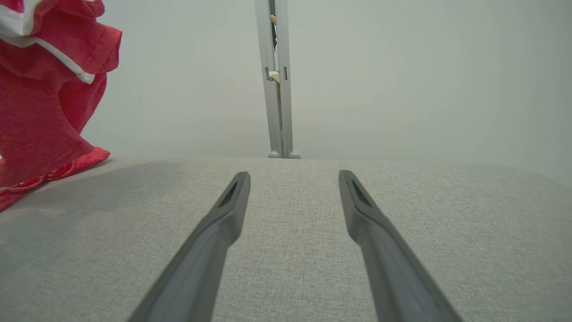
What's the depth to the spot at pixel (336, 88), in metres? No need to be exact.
About 0.62 metres.
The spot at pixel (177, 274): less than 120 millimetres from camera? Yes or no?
yes
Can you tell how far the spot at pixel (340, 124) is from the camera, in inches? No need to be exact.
About 26 inches.
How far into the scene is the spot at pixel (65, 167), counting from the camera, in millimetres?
I'd estimate 392 millimetres.
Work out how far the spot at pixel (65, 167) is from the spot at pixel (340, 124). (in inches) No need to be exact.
Approximately 25 inches.
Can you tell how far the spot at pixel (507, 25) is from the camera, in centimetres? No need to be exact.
That's 48 centimetres.
